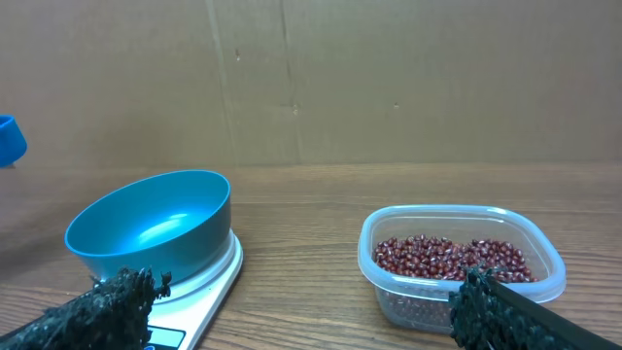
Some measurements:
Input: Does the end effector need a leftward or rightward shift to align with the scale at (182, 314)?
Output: Left
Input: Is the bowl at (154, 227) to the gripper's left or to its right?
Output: Left
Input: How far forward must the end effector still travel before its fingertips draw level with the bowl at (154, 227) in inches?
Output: 10.6 inches
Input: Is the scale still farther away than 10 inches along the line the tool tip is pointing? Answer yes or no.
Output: No
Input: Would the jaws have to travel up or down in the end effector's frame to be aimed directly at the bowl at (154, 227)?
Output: Down
